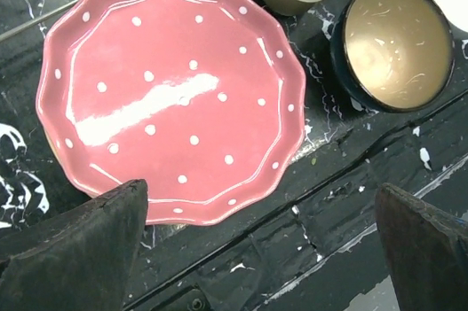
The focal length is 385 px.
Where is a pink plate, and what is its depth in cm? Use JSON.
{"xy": [170, 91], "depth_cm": 29.3}
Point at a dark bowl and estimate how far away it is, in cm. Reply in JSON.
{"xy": [399, 42], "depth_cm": 38.9}
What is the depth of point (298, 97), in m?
0.319
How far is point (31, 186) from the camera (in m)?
0.302
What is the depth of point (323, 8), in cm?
39.9
